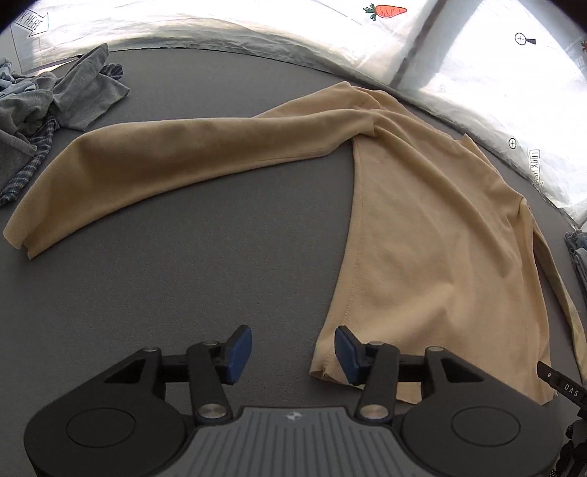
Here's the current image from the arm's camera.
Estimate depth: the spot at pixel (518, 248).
The depth is 0.318 m.
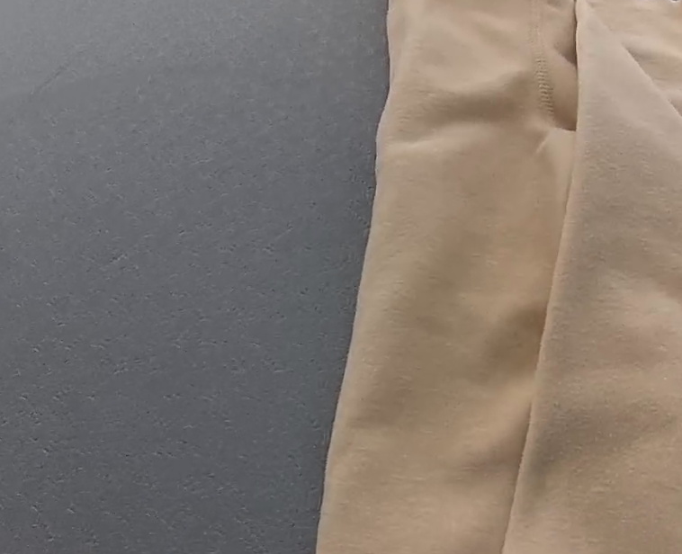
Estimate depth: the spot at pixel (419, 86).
The depth is 0.251 m.
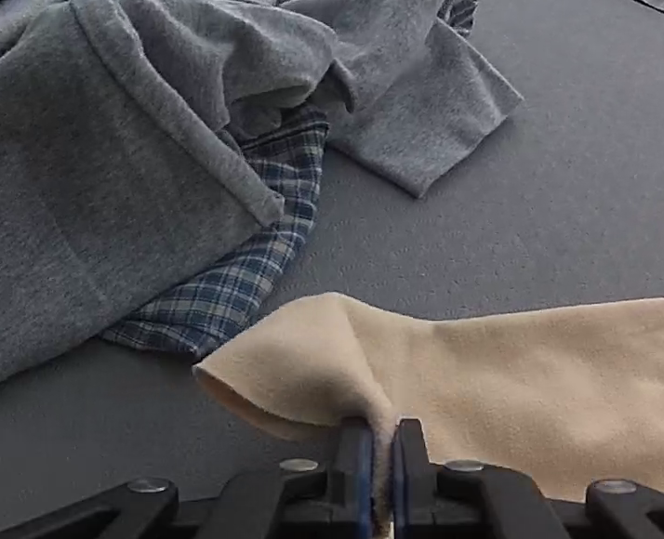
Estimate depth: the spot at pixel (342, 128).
The depth is 0.307 m.
